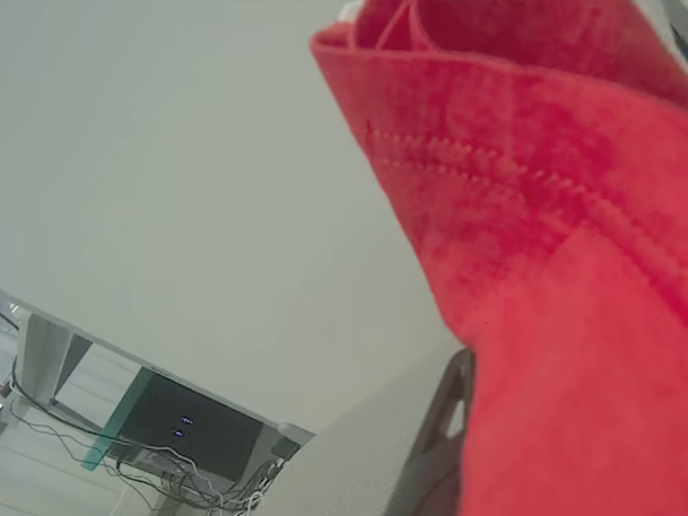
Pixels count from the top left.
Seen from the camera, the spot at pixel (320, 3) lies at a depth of 60.0 centimeters.
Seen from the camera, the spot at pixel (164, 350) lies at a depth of 115.1 centimeters.
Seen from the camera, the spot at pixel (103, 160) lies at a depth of 84.5 centimeters.
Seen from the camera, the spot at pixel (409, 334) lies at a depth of 91.5 centimeters.
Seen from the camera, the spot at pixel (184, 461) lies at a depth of 175.1 centimeters.
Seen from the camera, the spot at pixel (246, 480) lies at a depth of 176.1 centimeters.
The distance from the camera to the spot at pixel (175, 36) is 68.0 centimeters.
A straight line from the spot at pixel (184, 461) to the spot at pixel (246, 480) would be 18.6 centimeters long.
